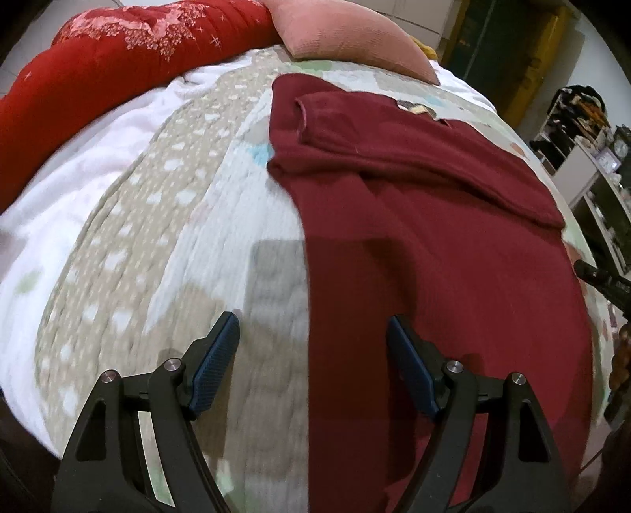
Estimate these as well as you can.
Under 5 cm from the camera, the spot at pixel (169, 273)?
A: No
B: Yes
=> A: No
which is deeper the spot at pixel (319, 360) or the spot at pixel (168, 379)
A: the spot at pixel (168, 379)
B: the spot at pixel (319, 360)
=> B: the spot at pixel (319, 360)
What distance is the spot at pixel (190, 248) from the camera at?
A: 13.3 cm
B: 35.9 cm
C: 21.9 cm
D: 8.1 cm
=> A: 13.3 cm
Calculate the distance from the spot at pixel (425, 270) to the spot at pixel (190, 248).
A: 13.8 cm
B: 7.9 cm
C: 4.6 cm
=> A: 13.8 cm
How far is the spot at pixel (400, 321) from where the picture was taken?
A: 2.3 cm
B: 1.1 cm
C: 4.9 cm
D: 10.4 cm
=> D: 10.4 cm
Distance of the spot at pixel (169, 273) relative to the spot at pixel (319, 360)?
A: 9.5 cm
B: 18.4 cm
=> A: 9.5 cm
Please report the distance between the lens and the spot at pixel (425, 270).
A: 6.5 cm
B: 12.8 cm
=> B: 12.8 cm
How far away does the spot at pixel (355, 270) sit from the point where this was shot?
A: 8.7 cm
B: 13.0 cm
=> B: 13.0 cm
